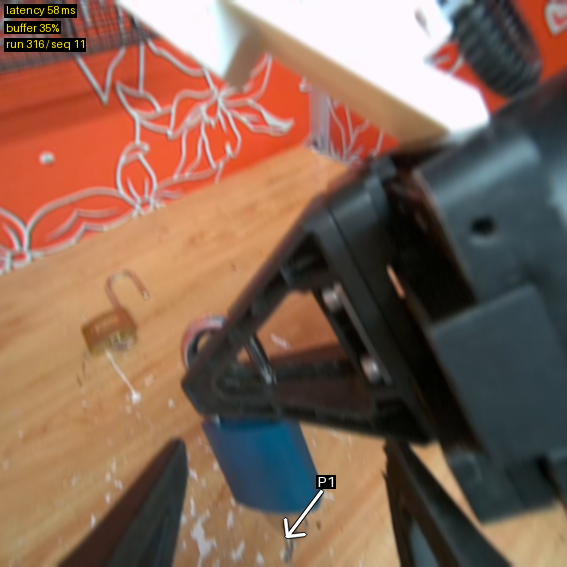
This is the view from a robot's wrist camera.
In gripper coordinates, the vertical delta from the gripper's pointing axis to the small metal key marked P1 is two hundred nine millimetres down.
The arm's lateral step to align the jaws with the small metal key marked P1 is six millimetres right.
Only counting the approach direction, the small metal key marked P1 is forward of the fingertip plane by eighty millimetres.
